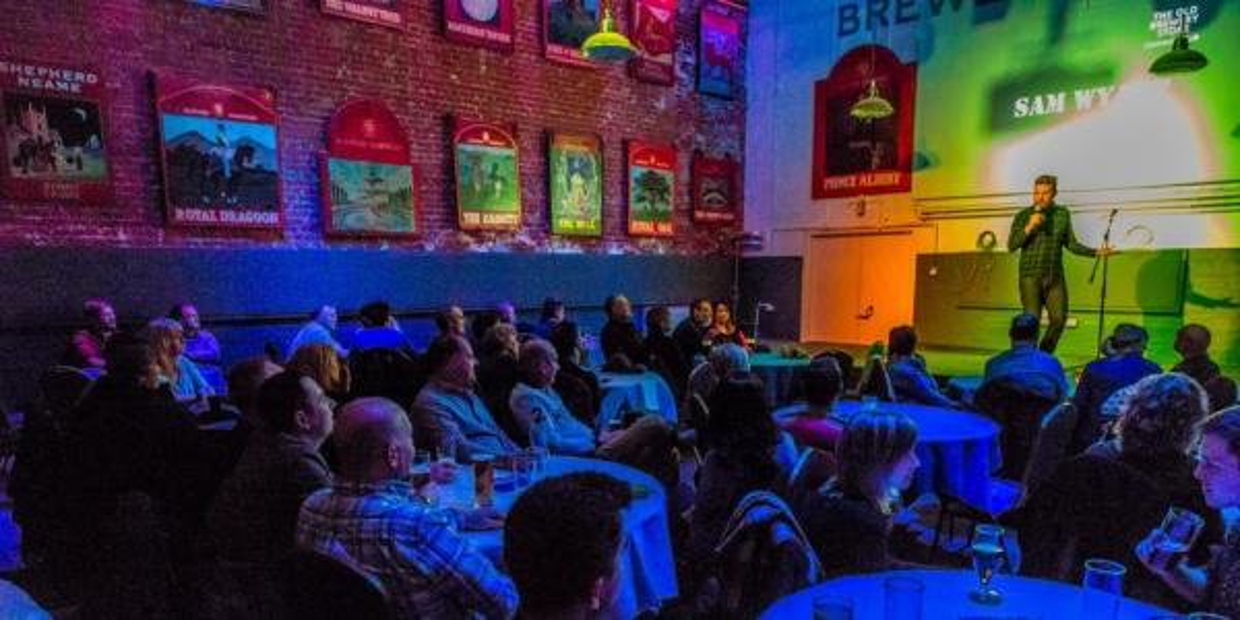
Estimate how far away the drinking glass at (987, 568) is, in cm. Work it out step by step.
Edge pixels: (989, 523), (987, 604)
Real span ≈ 20.2 cm
Span in pixels = sqrt((989 - 987)^2 + (604 - 523)^2) = 81 px
Focal length ≈ 720 px
Depth = focal length * real span / span in pixels = 720 * 20.2 / 81 = 179.6 cm
